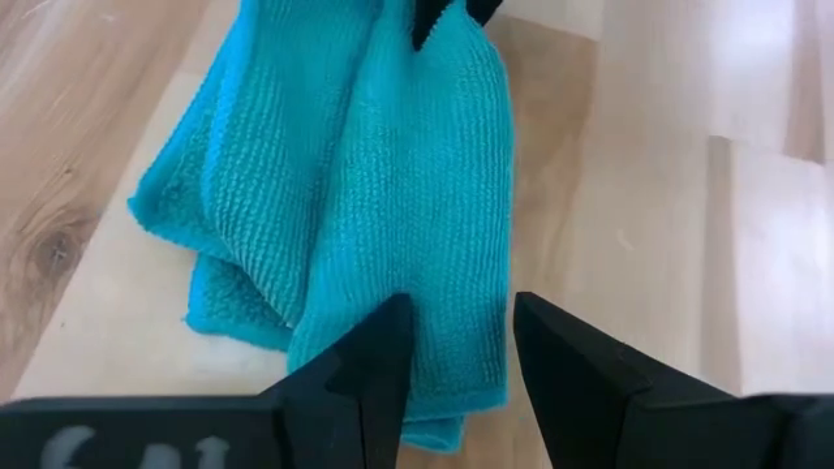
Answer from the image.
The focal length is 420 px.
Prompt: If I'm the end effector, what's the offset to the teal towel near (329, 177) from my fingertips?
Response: 3.6cm left, 3.1cm up, 2.1cm forward

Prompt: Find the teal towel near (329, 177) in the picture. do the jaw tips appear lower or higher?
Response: lower

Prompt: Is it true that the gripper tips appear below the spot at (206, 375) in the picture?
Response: no

